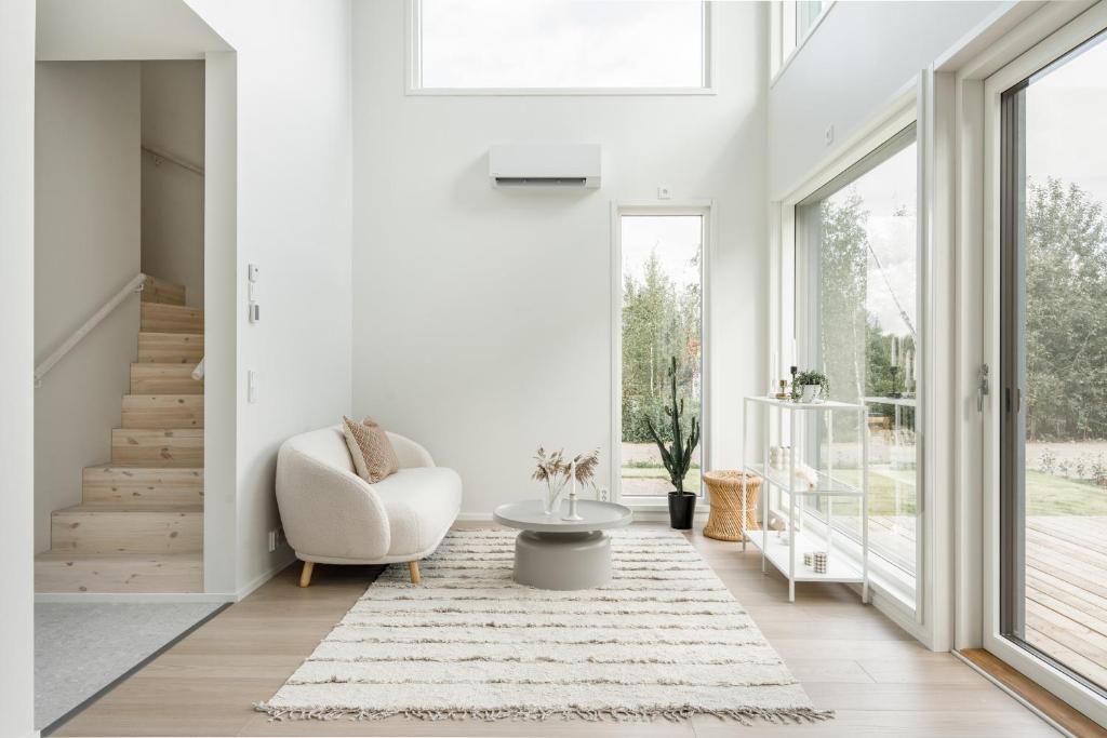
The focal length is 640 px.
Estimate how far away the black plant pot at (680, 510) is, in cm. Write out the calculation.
Edges: (681, 491), (681, 530)
True size ≈ 25.4 cm
Apparent size = 530 − 491 = 39 px
Distance = focal length × true size ÷ apparent size = 640 × 25.4 ÷ 39 = 416.8 cm
